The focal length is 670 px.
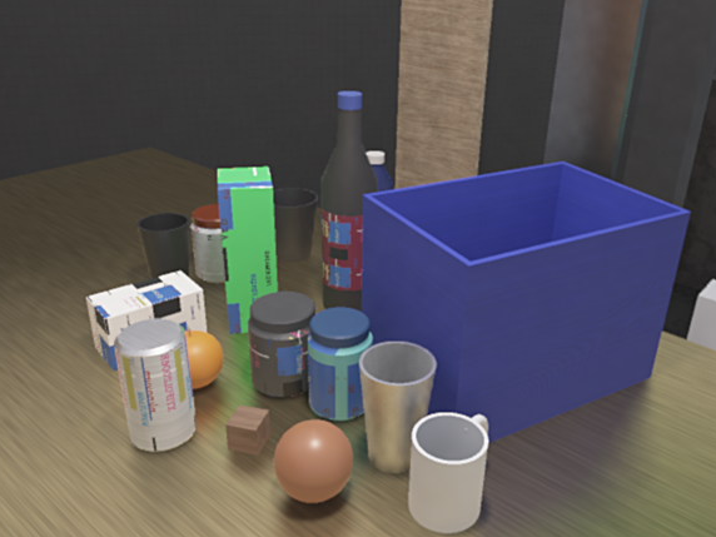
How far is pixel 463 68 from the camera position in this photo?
2.334 meters

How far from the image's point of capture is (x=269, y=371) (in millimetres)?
755

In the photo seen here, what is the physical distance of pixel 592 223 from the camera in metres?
0.838

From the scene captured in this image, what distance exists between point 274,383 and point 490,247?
1.064 feet

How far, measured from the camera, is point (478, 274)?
1.961 feet

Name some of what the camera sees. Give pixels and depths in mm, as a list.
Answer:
- block (248, 429): 679 mm
- mug (447, 483): 574 mm
- cup (294, 223): 1053 mm
- box (144, 304): 818 mm

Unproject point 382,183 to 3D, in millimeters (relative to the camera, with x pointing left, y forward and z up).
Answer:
(-41, 1094, 139)

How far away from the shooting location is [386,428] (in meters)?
0.637

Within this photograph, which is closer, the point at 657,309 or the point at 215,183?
the point at 657,309

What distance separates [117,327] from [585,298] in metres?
0.532

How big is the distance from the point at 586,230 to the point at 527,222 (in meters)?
0.076

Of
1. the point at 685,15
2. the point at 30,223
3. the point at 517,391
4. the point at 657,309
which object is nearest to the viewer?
the point at 517,391

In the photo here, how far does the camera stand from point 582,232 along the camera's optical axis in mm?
857

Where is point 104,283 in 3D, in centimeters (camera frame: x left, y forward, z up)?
(37.6, 102.3, -2.2)

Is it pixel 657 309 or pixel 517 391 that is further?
pixel 657 309

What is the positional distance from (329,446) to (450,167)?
2.022m

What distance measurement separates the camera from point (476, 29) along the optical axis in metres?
2.250

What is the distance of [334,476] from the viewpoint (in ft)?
1.972
